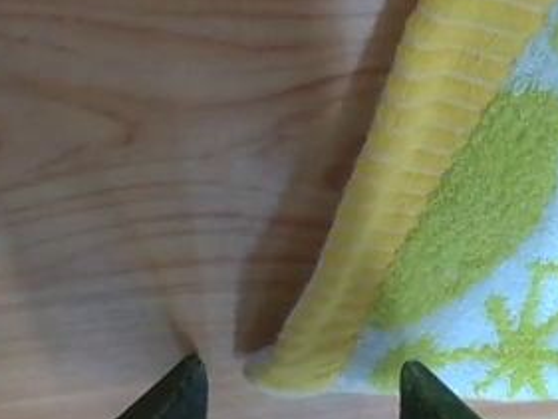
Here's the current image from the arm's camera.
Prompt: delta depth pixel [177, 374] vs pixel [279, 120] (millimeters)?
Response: 22 mm.

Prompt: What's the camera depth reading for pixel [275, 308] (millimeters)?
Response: 141 mm.

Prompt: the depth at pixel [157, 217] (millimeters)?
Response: 121 mm.

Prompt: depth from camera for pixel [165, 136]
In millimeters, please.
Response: 111 mm.

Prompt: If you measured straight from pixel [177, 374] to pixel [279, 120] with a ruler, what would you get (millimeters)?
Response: 50 mm.

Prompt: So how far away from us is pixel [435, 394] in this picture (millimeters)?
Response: 121 mm.

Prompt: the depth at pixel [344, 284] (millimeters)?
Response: 134 mm.

